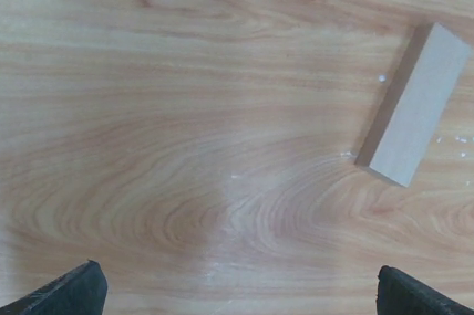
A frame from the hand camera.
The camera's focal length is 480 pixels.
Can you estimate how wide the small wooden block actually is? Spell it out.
three centimetres

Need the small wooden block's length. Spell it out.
eight centimetres

